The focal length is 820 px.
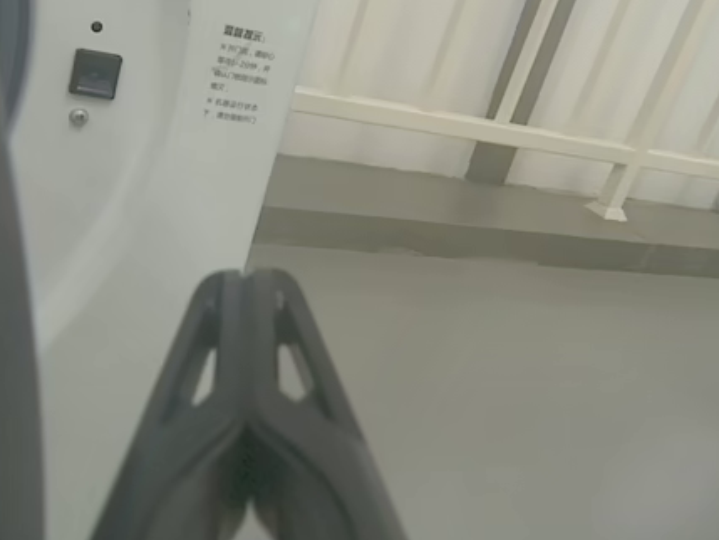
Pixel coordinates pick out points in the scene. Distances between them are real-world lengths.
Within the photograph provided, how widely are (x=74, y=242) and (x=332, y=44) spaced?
1.14 metres

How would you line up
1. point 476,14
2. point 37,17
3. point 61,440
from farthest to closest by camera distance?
point 476,14 > point 61,440 > point 37,17

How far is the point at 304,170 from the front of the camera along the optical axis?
1.61 metres

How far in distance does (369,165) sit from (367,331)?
60.5cm

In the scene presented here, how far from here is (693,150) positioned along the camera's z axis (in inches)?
76.33

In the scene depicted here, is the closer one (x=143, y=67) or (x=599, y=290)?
(x=143, y=67)

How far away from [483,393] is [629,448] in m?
0.20

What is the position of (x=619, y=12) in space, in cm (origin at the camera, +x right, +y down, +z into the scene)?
(52.4, -51.9, 167.7)

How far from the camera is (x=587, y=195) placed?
1.97 metres

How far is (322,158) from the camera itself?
170.4 cm

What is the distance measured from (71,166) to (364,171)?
52.49 inches

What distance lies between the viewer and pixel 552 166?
191.9cm

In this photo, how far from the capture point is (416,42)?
5.091 ft

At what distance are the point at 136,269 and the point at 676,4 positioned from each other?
1611 millimetres

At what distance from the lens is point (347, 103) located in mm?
1530

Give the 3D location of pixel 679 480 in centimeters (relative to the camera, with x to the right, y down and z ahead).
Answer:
(41.7, 27.4, 114.5)

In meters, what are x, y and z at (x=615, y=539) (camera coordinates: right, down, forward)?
(0.289, 0.304, 0.989)

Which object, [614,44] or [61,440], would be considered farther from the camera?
[614,44]

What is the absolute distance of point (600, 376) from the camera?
52.91 inches

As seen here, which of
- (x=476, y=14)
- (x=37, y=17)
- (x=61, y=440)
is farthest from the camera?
(x=476, y=14)

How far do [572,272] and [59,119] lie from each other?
1479 millimetres

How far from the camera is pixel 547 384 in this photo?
1.27 m

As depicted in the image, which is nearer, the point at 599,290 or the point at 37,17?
the point at 37,17
